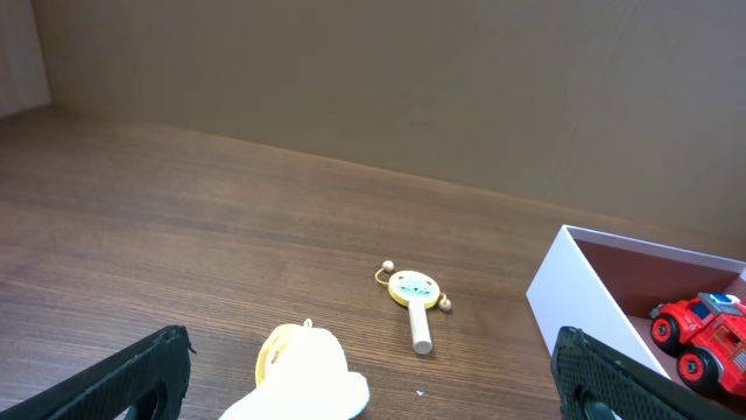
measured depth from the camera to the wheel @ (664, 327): 36.9 centimetres.
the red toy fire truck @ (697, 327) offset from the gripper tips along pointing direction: 18.7 centimetres.
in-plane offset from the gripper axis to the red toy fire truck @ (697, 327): Right 29.1 centimetres, then down 17.1 centimetres.
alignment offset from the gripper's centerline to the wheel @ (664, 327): Right 28.6 centimetres, then down 19.3 centimetres.
